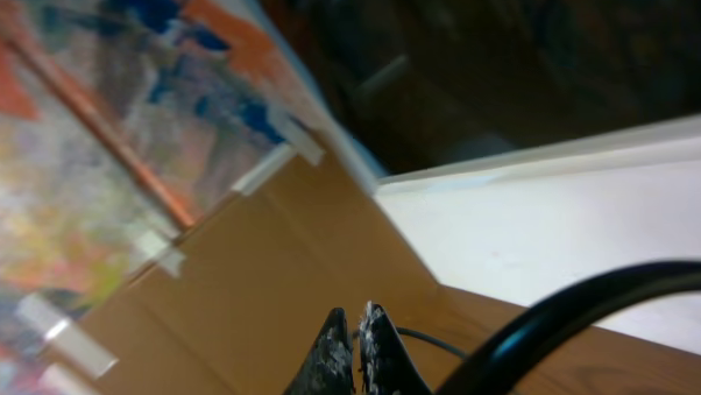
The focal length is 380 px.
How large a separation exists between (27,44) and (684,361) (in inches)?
51.16

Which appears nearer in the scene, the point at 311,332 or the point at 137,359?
the point at 137,359

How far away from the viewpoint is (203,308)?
0.900 m

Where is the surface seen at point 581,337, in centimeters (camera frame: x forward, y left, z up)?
(70.6, -43.5, -26.3)

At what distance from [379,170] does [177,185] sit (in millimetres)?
507

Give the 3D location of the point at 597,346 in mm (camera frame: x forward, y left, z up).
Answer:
(672, -444, -267)

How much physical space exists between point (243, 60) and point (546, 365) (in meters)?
0.912

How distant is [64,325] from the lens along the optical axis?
31.68 inches

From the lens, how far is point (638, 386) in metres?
0.581

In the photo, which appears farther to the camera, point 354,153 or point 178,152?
point 354,153

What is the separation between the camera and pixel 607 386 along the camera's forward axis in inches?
23.98

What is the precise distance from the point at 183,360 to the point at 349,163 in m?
0.633

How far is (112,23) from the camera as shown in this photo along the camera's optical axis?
31.51 inches

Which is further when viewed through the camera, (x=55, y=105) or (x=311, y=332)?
(x=311, y=332)

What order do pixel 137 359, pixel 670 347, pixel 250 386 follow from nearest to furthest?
pixel 670 347, pixel 137 359, pixel 250 386

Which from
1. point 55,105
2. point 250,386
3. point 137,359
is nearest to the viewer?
point 55,105

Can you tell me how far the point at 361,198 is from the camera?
1.036 meters

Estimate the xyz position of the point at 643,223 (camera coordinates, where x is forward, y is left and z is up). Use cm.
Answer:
(48.8, -38.1, -3.3)

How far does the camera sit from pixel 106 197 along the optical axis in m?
0.821

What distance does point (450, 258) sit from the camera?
97.9cm

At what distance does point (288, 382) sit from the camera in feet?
3.248

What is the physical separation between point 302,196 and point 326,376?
35.99 inches

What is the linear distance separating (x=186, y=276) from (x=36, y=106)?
1.543 ft
